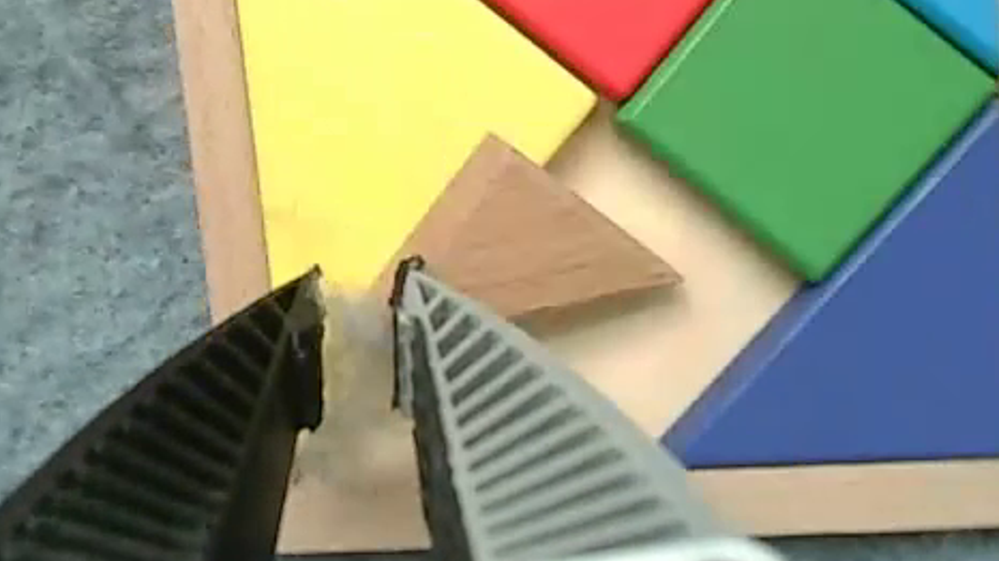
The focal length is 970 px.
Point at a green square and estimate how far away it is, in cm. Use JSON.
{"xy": [804, 84], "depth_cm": 12.7}
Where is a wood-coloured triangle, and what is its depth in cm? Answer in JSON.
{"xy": [528, 249], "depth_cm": 13.3}
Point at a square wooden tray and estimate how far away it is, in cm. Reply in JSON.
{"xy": [209, 31], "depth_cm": 14.1}
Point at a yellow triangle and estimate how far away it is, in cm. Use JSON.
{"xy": [359, 76], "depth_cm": 13.7}
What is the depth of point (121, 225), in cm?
15.1
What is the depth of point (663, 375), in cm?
13.7
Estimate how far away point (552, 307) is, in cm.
13.5
